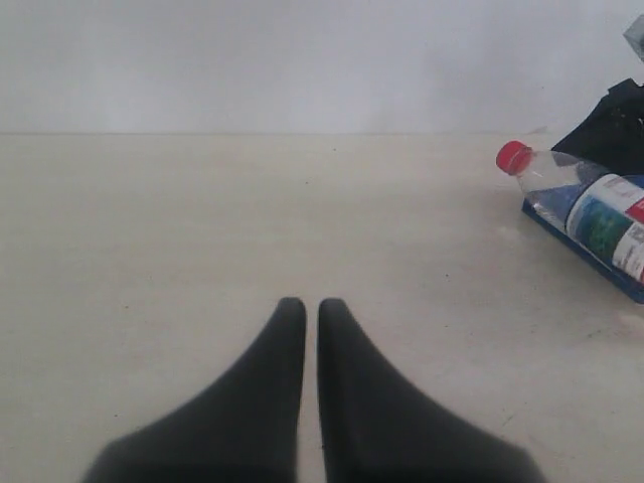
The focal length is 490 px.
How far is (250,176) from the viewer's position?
0.582 meters

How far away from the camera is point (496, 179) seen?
590 mm

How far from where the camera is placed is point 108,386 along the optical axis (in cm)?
32.7

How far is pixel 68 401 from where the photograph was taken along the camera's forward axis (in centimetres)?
31.7

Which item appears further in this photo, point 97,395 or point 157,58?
point 157,58

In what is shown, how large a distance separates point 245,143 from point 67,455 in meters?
0.445

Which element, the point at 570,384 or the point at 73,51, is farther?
the point at 73,51

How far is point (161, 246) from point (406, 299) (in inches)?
8.98

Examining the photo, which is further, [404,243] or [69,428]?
[404,243]

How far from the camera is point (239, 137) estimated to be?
2.220ft

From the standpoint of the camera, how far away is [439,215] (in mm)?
517

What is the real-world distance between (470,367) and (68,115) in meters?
0.581

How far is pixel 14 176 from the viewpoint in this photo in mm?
567

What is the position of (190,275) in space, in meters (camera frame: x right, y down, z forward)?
(-0.111, 0.048, 0.427)

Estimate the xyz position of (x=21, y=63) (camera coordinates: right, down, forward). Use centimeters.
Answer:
(-36.2, -18.8, 60.7)

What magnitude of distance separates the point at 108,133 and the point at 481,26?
0.504 metres

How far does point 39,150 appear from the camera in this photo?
0.626 meters
